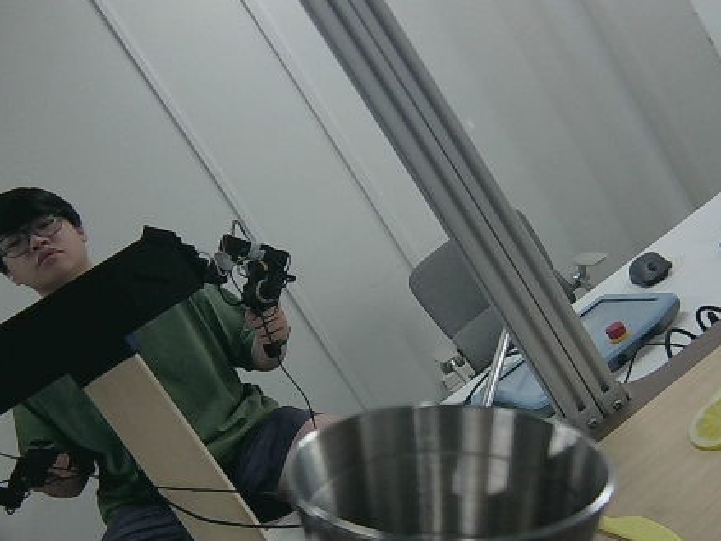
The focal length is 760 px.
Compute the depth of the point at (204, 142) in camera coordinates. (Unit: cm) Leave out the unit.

259

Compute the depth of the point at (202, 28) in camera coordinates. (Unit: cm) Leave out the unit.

261

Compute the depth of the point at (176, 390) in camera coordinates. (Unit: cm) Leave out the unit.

166

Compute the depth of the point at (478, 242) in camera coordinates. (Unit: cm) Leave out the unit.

71

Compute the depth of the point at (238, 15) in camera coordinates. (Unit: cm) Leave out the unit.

264

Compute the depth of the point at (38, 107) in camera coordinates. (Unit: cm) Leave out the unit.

246

